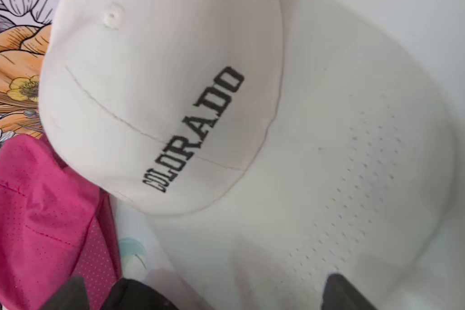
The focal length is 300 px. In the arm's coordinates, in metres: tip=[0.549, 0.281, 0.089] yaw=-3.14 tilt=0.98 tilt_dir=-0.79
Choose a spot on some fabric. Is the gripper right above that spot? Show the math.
Fabric: pixel (45, 232)
Going straight down, the gripper lands at: (310, 249)
Gap right in the picture ≈ -0.210 m
Gap up in the picture ≈ -0.016 m (measured in the arm's xy plane; from this camera angle, the point appears above the landing spot)
Picture right, in the arm's axes = (cos(yaw), sin(yaw)) = (cos(-3.14), sin(-3.14)) = (-1.000, -0.002)
Picture up, in the arm's axes = (-sin(yaw), cos(yaw)) = (0.002, -1.000)
Move = gap right * picture right + gap up * picture up = -0.210 * (-1.000, -0.002) + (-0.016) * (0.002, -1.000) = (0.210, 0.016) m
Goal = tip + move = (0.549, 0.281) + (0.210, 0.016) = (0.759, 0.297) m
Distance to move = sqrt(0.210^2 + 0.016^2) = 0.211 m
Lined up (within 0.02 m)? 0.211 >= 0.02, so no
